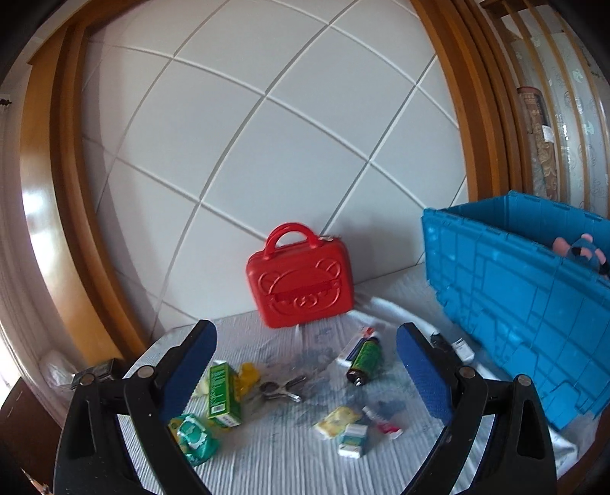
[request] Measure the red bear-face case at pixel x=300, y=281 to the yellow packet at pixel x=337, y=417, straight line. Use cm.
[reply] They're about 36.2 centimetres apart.
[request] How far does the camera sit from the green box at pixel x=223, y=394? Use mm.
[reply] That's 405 millimetres.
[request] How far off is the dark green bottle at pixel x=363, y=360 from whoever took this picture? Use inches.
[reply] That's 17.7 inches.
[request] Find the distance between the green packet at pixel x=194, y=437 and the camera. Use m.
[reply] It's 0.329 metres away.
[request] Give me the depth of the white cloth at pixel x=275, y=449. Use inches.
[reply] Roughly 12.9 inches.
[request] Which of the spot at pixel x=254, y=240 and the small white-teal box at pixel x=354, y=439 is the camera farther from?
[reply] The spot at pixel x=254, y=240, by depth.
